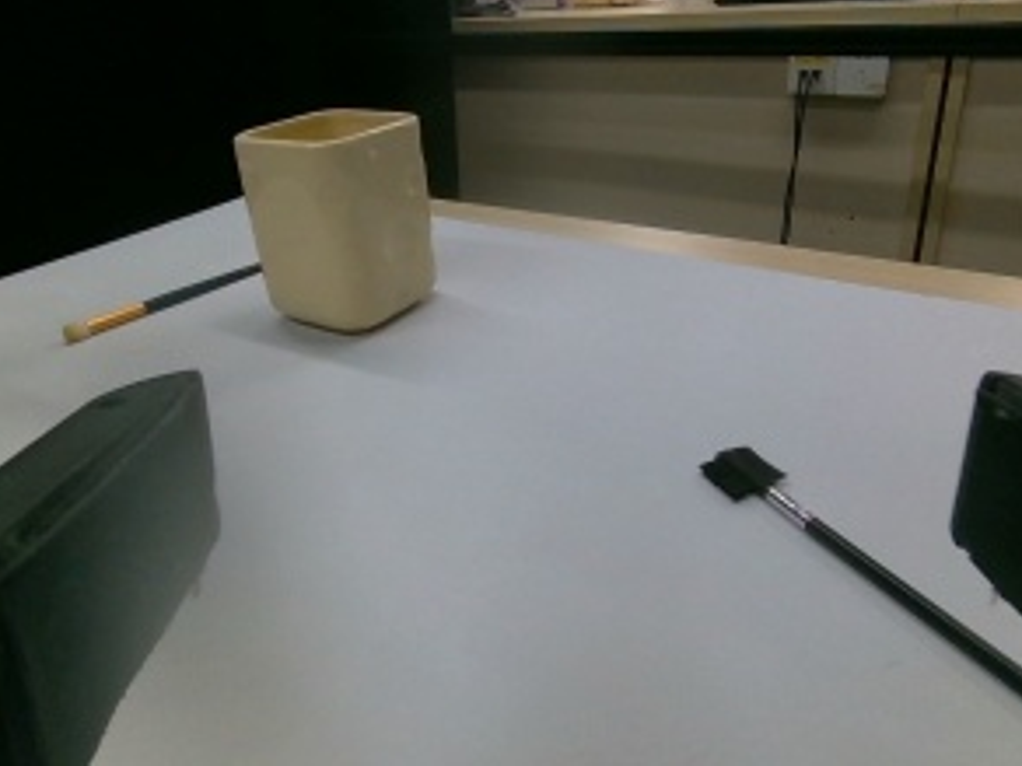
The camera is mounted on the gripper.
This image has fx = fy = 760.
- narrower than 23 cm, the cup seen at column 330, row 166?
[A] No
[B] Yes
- B
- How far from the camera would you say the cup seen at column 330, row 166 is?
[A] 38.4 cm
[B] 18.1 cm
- A
